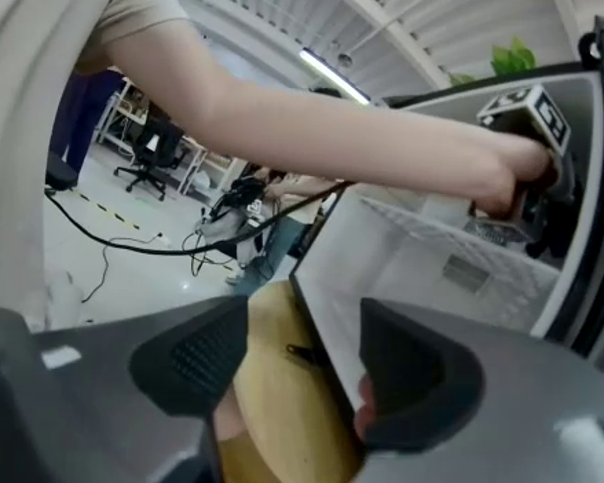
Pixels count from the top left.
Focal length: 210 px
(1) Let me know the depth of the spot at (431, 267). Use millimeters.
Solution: Roughly 398mm.
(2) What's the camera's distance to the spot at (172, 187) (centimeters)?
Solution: That's 251cm.
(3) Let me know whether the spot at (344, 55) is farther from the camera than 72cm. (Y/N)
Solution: Y
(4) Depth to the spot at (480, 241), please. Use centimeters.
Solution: Roughly 18cm from the viewpoint.
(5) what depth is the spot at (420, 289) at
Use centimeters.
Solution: It's about 40cm away.
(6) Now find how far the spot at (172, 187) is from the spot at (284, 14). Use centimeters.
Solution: Looks like 284cm.
